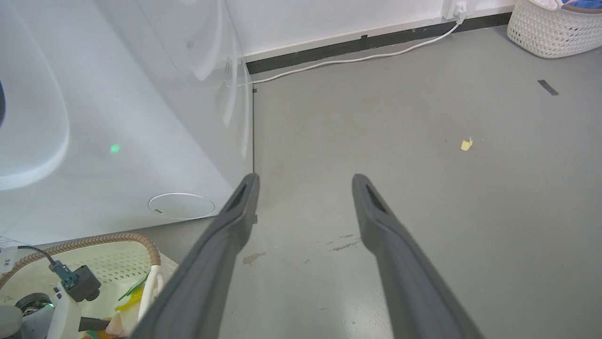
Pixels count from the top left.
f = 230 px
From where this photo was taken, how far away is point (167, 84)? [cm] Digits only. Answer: 25.8
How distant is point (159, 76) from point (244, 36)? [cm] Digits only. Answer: 58.2
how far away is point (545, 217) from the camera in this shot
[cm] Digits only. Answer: 44.0
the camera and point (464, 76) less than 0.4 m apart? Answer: no
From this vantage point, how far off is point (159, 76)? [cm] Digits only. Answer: 24.5
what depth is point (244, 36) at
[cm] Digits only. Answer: 71.3
